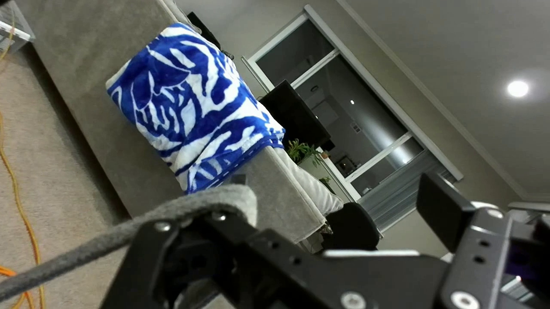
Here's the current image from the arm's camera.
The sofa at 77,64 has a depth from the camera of 1.4 m.
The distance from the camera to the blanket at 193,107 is 1.1 m.
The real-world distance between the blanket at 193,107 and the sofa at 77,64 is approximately 0.7 m.
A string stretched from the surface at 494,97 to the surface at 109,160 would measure 3.3 m.
